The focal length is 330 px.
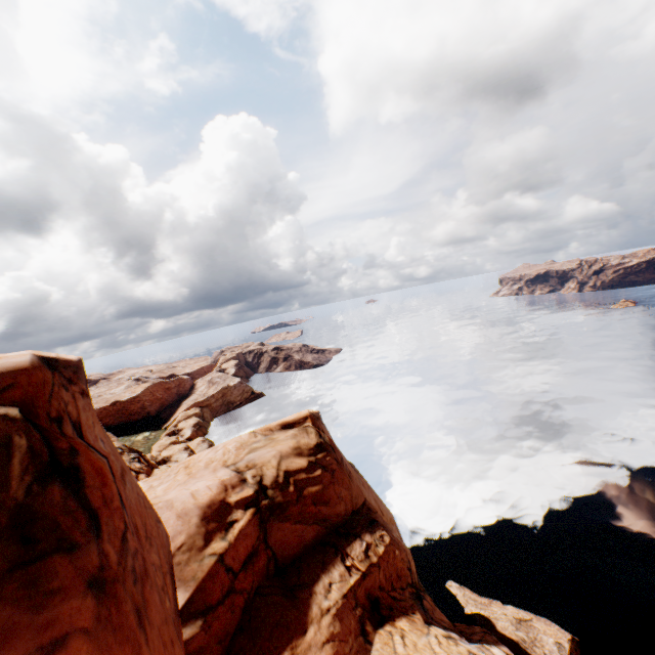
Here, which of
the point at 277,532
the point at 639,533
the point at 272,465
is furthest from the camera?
the point at 639,533

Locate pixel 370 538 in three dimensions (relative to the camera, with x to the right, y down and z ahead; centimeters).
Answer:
(227, 1104, 1711)

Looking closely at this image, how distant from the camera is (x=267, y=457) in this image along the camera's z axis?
19.2 meters

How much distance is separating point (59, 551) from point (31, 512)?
57 centimetres

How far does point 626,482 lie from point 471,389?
34.7m

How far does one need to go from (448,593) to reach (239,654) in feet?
82.5

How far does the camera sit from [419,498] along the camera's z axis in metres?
41.2

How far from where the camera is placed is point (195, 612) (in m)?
11.5

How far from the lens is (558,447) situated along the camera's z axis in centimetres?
4541

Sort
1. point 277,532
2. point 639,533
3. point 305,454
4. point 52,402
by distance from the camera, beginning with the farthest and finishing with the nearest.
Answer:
point 639,533 > point 305,454 > point 277,532 > point 52,402

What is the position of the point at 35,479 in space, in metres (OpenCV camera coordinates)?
(-3.57, 1.86, 4.00)

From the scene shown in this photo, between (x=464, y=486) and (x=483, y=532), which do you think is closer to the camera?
(x=483, y=532)

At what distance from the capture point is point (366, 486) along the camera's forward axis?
90.4 feet

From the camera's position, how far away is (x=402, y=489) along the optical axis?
1714 inches

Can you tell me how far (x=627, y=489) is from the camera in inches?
1411

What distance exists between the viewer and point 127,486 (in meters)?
7.45

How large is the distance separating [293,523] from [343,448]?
140 feet

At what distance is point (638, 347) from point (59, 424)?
338ft

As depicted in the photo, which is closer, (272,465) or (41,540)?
(41,540)

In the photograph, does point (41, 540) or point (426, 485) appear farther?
point (426, 485)

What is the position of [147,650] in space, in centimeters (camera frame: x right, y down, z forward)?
(-234, 421, 427)

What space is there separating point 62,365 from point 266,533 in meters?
12.9

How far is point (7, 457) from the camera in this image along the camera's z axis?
405cm
